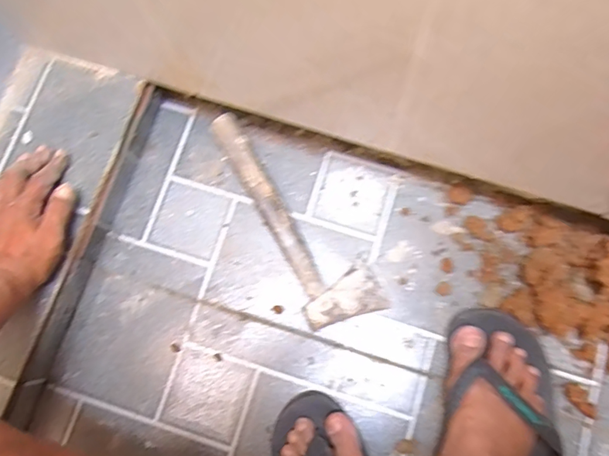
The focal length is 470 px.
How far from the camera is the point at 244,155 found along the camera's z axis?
0.619 meters

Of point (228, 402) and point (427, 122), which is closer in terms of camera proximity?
point (427, 122)

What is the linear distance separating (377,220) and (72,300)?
405 millimetres

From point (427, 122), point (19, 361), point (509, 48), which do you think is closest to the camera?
point (509, 48)

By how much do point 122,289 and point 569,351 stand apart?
0.573 meters

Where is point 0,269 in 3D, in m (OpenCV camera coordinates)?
(-0.320, 0.044, 0.497)

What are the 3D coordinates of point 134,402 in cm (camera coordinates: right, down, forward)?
(-21.0, 21.7, 58.5)

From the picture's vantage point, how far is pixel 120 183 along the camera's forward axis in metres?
0.621

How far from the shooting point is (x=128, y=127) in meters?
0.607

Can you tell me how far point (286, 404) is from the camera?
1.910 feet

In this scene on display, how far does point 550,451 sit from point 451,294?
202mm

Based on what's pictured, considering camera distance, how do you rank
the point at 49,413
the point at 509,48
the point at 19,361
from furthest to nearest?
the point at 49,413 → the point at 19,361 → the point at 509,48

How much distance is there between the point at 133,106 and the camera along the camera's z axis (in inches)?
23.97

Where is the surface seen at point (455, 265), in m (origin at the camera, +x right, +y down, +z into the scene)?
(0.197, 0.049, 0.616)

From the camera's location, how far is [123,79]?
0.619 m

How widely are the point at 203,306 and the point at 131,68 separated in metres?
0.330

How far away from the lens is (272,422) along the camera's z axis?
1.896ft

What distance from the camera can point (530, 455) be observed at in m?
0.531

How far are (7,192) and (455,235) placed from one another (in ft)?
1.794

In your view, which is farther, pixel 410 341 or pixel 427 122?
pixel 410 341

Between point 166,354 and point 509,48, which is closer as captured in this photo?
point 509,48

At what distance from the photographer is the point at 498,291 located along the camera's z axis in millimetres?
605

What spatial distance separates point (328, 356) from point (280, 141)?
298 millimetres
